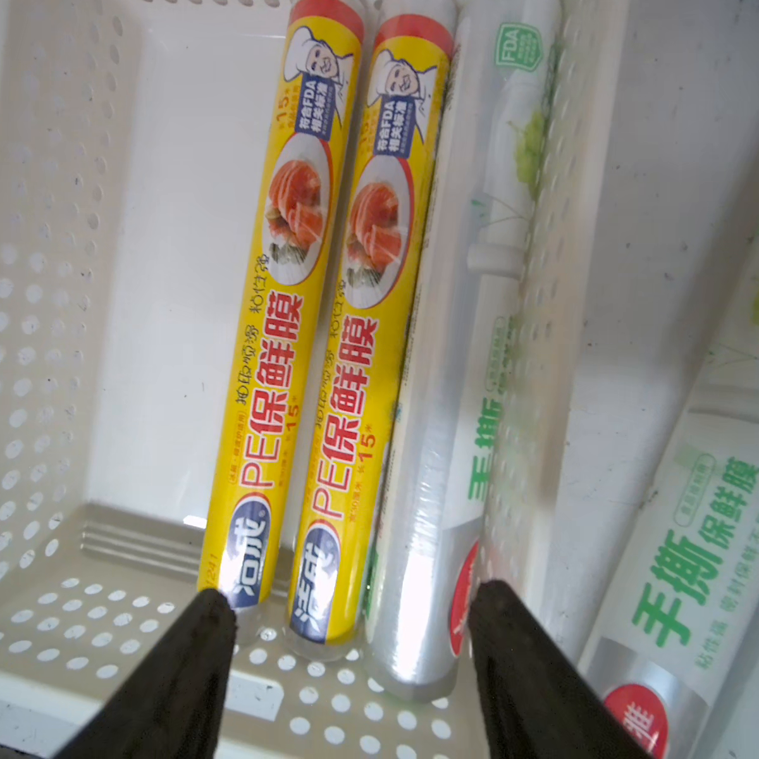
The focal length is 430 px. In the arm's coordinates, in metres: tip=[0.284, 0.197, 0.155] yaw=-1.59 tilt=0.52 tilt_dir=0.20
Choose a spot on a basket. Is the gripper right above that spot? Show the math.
Basket: pixel (22, 394)
Spot straight below the gripper: (368, 496)
Offset right in the image ≈ -0.175 m
Offset up in the image ≈ 0.046 m
Image right, in the arm's axes = (cos(yaw), sin(yaw)) = (cos(-1.59), sin(-1.59)) = (-0.019, -1.000)
Image up, in the arm's axes = (-sin(yaw), cos(yaw)) = (1.000, -0.019)
Move = offset right × image right + offset up × image up = -0.175 × (-0.019, -1.000) + 0.046 × (1.000, -0.019) = (0.049, 0.174) m
Goal = tip + move = (0.284, 0.197) + (0.049, 0.174) = (0.333, 0.371) m
Length of the move = √(0.049² + 0.174²) = 0.181 m
Lined up (within 0.02 m)? 0.181 ≥ 0.02, so no
